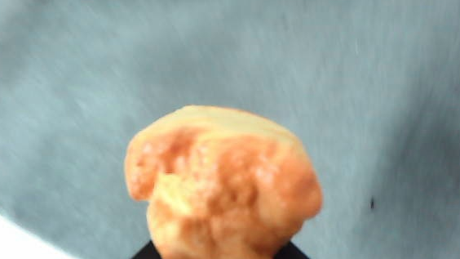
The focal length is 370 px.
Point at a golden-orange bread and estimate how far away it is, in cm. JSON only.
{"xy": [223, 194], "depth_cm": 8.0}
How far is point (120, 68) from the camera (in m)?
0.39
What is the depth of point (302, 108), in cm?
29.3
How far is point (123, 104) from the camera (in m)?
0.37
